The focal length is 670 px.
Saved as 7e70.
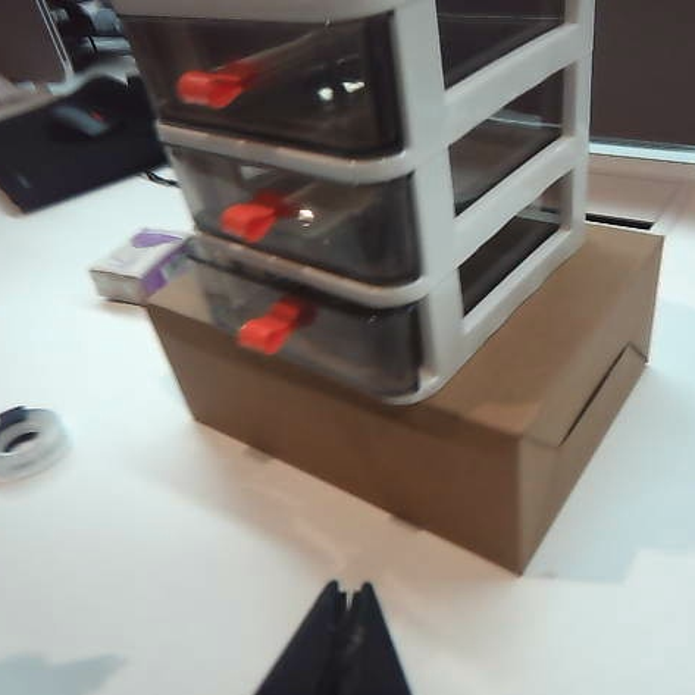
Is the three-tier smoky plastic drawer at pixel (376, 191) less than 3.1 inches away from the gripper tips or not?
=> No.
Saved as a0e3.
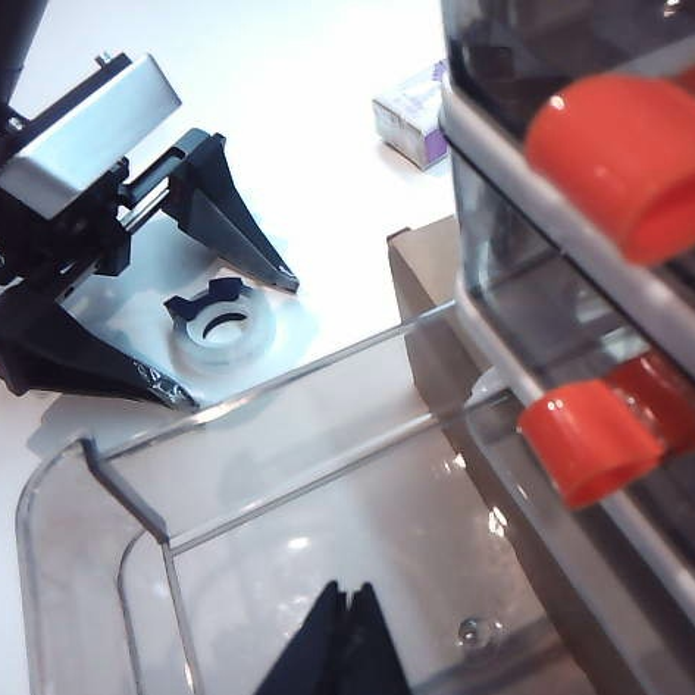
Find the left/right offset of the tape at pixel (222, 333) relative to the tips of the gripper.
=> Left 3.7 inches.
